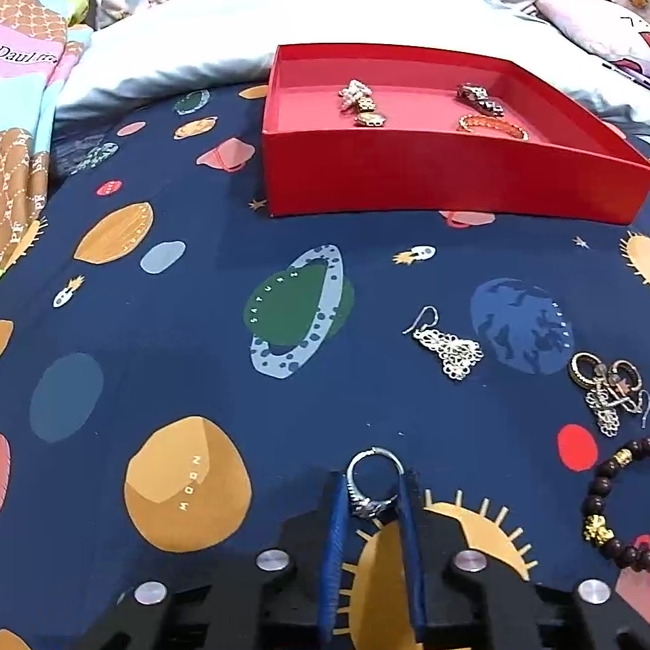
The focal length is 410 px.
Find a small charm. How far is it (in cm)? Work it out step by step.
Pixel: (460, 355)
Opposite edges: (414, 320), (471, 366)
Apparent size = √((471 − 414)² + (366 − 320)²) = 73 px
Real size ≈ 3.0 cm
Distance = focal length × real size / apparent size = 410 × 3.0 / 73 = 16.8 cm
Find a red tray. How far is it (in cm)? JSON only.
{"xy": [577, 168], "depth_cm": 18.4}
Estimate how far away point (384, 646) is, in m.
0.10
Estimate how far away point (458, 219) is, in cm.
20.3
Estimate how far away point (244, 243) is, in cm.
18.3
